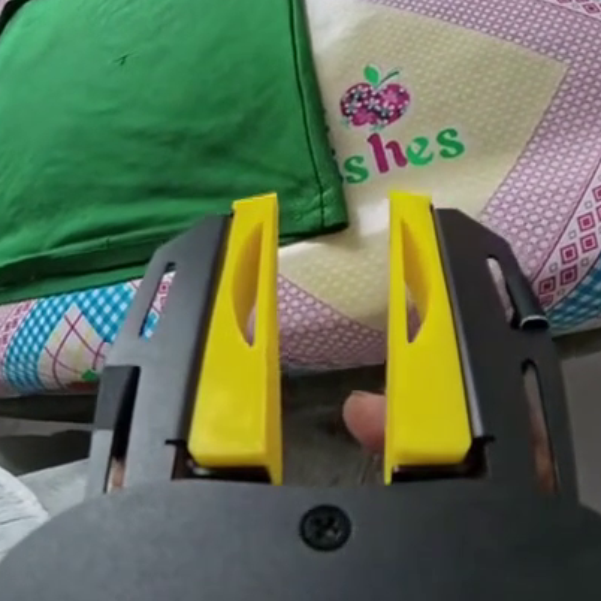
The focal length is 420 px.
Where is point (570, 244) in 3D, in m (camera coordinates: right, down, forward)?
(0.157, -0.027, 0.213)

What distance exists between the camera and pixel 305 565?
0.164 ft

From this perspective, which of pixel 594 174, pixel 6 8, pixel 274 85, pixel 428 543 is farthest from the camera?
pixel 6 8

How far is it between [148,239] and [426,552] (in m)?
0.319

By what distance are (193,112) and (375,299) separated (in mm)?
225

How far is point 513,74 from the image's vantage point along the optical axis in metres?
0.236

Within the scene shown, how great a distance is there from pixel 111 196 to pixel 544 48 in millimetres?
377

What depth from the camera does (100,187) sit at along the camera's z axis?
0.362 meters

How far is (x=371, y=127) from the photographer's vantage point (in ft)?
0.897

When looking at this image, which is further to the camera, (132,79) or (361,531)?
(132,79)

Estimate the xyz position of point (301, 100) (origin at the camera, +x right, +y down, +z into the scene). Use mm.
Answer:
(-1, -147, 290)

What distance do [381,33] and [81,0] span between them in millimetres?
500

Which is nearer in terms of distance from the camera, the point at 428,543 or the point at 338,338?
the point at 428,543

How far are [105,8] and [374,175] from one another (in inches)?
18.17

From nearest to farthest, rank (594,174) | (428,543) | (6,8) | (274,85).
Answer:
(428,543)
(594,174)
(274,85)
(6,8)

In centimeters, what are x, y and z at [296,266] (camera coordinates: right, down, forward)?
(-0.3, -2.2, 27.8)

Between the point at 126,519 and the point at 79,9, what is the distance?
67.3 centimetres

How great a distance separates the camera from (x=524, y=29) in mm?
231

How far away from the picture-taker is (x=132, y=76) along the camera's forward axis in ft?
1.233

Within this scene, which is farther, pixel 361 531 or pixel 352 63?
pixel 352 63

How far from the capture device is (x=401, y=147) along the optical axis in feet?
0.873

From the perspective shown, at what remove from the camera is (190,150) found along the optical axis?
32.8cm

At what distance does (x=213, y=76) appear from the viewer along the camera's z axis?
0.331m
